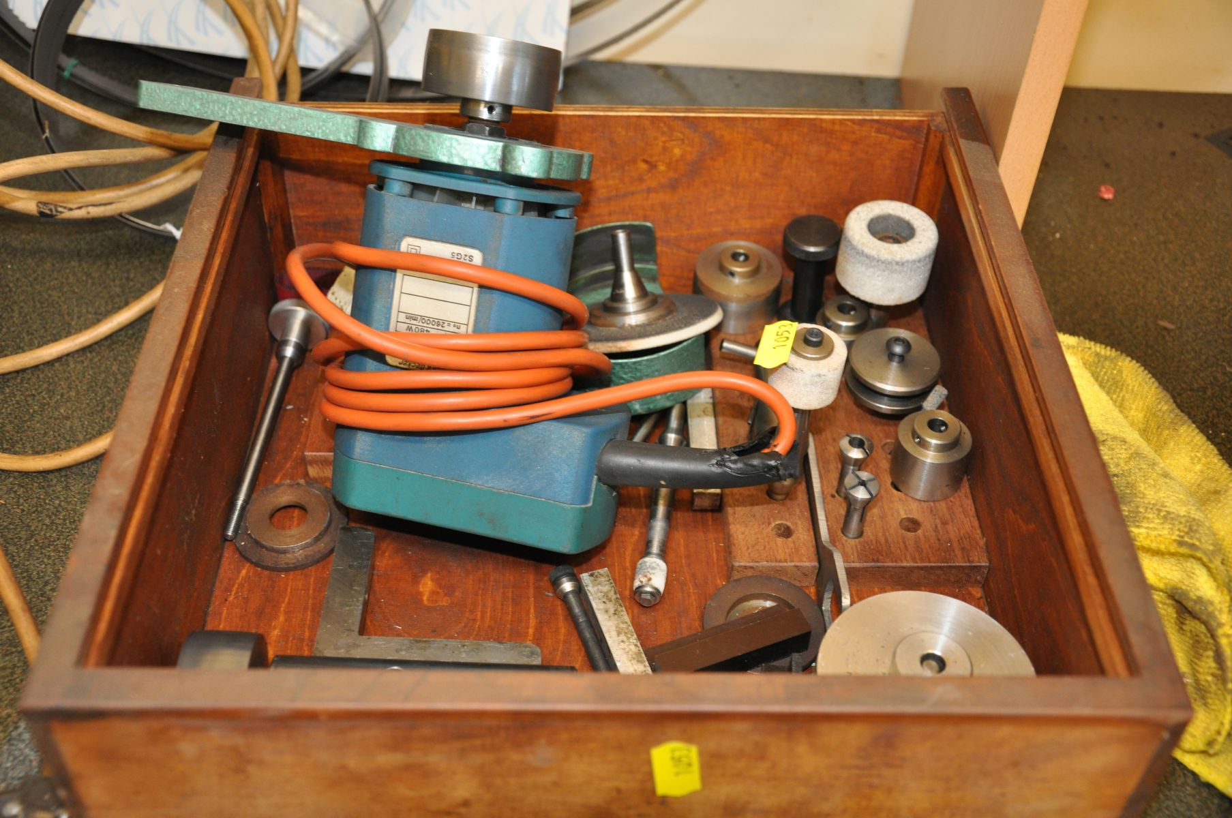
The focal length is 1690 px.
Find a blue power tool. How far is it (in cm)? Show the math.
Pixel: (517, 242)
Endpoints: (429, 35), (596, 542)
Apparent size = sqrt((596 - 429)^2 + (542 - 35)^2) = 534 px
Actual size: about 23.4 cm
Distance from the camera = focal length * actual size / apparent size = 1690 * 23.4 / 534 = 74.1 cm
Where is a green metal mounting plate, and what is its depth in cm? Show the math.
Pixel: (373, 133)
Endpoints: (137, 93), (588, 170)
Apparent size = sqrt((588 - 137)^2 + (170 - 93)^2) = 458 px
Actual size: about 20.0 cm
Distance from the camera = focal length * actual size / apparent size = 1690 * 20.0 / 458 = 73.8 cm
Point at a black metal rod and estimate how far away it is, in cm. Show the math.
Pixel: (259, 445)
Endpoints: (227, 538), (290, 356)
Apparent size = sqrt((290 - 227)^2 + (538 - 356)^2) = 193 px
Actual size: about 9.1 cm
Distance from the camera = focal length * actual size / apparent size = 1690 * 9.1 / 193 = 79.7 cm
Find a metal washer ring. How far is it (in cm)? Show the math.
Pixel: (764, 599)
Endpoints: (718, 589), (821, 639)
Apparent size = sqrt((821 - 718)^2 + (639 - 589)^2) = 114 px
Actual size: about 5.1 cm
Distance from the camera = focal length * actual size / apparent size = 1690 * 5.1 / 114 = 75.6 cm
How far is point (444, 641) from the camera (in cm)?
73.2
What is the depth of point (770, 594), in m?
0.765
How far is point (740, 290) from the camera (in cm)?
87.2
